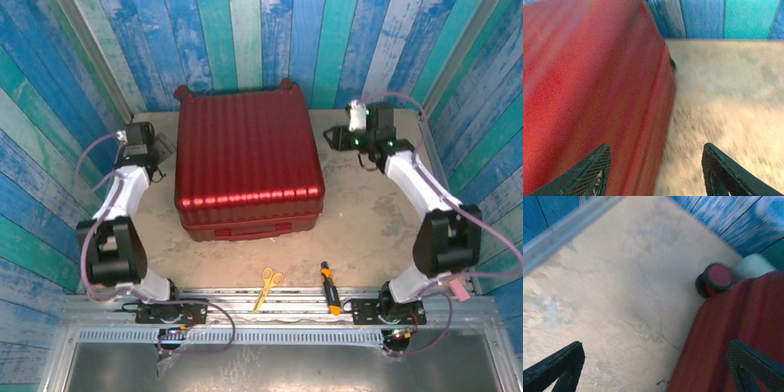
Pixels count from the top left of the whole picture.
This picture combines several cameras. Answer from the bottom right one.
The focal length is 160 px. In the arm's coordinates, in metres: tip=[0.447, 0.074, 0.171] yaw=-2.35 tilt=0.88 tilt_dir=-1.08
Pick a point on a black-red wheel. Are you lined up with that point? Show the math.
Black-red wheel: at (714, 279)
Going straight down, the gripper lands at: (619, 351)
Gap right in the image ≈ 0.144 m
Gap up in the image ≈ 0.116 m
Image right, in the arm's axes = (cos(yaw), sin(yaw)) = (cos(-2.35), sin(-2.35)) = (-0.703, -0.711)
Image up, in the arm's axes = (-sin(yaw), cos(yaw)) = (0.711, -0.703)
Move = gap right × image right + gap up × image up = 0.144 × (-0.703, -0.711) + 0.116 × (0.711, -0.703) = (-0.019, -0.184) m
New position = tip + move = (0.447, 0.074) + (-0.019, -0.184) = (0.428, -0.110) m
Length of the move = √((-0.019)² + (-0.184)²) = 0.185 m
Lined up (within 0.02 m)? 0.185 ≥ 0.02, so no
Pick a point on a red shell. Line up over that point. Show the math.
Red shell: at (743, 327)
Going straight down, the gripper lands at: (619, 351)
Gap right in the image ≈ 0.106 m
Gap up in the image ≈ 0.023 m
Image right, in the arm's axes = (cos(yaw), sin(yaw)) = (cos(-2.35), sin(-2.35)) = (-0.703, -0.711)
Image up, in the arm's axes = (-sin(yaw), cos(yaw)) = (0.711, -0.703)
Move = gap right × image right + gap up × image up = 0.106 × (-0.703, -0.711) + 0.023 × (0.711, -0.703) = (-0.058, -0.092) m
New position = tip + move = (0.447, 0.074) + (-0.058, -0.092) = (0.389, -0.018) m
Length of the move = √((-0.058)² + (-0.092)²) = 0.109 m
Lined up to begin with (within 0.02 m)? 0.109 ≥ 0.02, so no
